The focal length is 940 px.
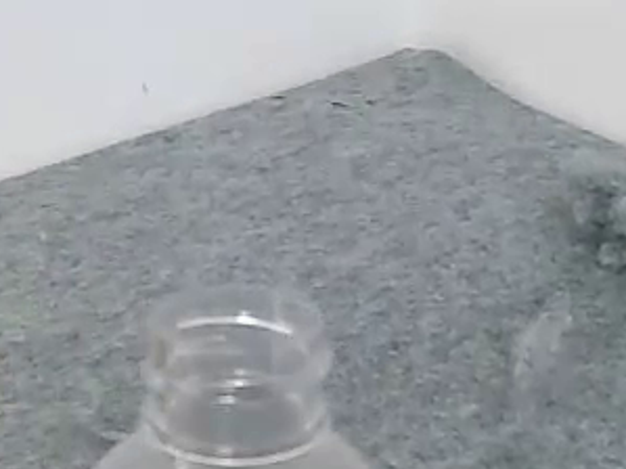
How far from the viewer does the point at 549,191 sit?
504mm

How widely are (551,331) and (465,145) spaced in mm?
175

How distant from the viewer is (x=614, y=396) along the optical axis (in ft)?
1.202

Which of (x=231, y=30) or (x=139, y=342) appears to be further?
(x=231, y=30)

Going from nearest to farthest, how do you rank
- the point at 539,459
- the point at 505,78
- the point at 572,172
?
the point at 539,459 < the point at 572,172 < the point at 505,78

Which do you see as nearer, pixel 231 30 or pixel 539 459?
pixel 539 459

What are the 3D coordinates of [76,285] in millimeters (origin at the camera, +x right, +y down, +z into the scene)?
(-110, 23, 432)

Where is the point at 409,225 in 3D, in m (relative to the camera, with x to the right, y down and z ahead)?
(0.047, -0.004, 0.476)

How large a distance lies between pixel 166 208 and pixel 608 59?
0.849ft

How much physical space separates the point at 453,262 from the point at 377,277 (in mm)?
37

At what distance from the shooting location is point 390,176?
52.0cm

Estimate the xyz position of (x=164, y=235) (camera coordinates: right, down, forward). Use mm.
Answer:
(-74, 0, 470)

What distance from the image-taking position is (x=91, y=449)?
1.114ft

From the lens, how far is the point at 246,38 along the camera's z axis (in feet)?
1.923

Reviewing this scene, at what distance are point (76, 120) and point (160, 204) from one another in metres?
0.083

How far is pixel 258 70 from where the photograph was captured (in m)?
0.602

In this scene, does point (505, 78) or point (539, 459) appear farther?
point (505, 78)

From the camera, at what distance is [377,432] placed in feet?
1.144

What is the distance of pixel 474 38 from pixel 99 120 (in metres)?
0.248

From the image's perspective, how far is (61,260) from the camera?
1.482 feet

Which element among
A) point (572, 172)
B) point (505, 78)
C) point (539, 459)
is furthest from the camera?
point (505, 78)

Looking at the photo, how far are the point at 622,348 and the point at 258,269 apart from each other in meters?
0.162

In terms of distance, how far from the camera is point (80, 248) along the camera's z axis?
0.461 meters
